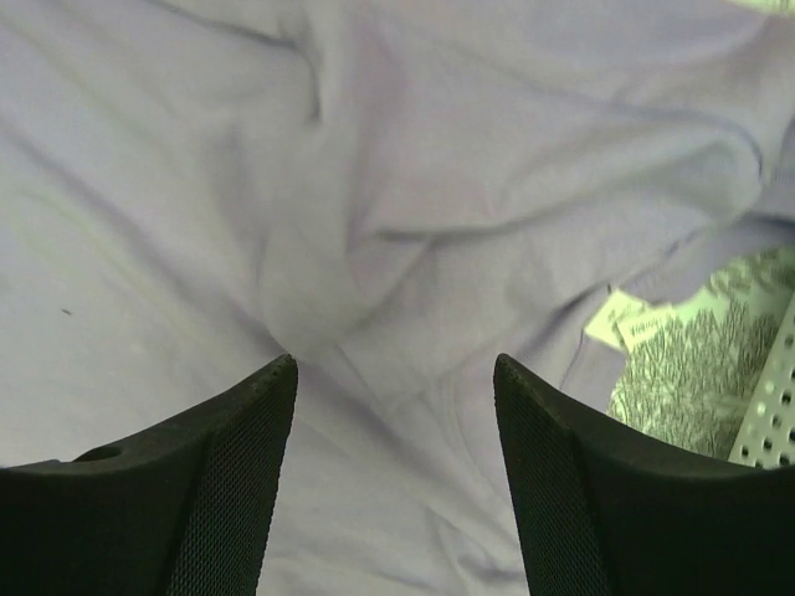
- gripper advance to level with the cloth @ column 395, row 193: 8.8 centimeters
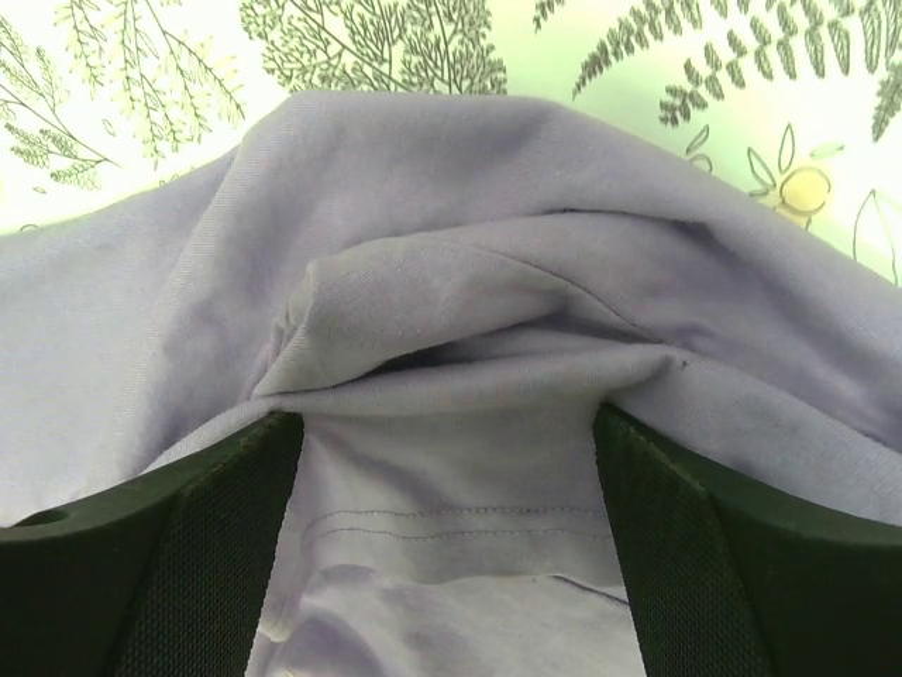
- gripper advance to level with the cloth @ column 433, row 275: 1.3 centimeters
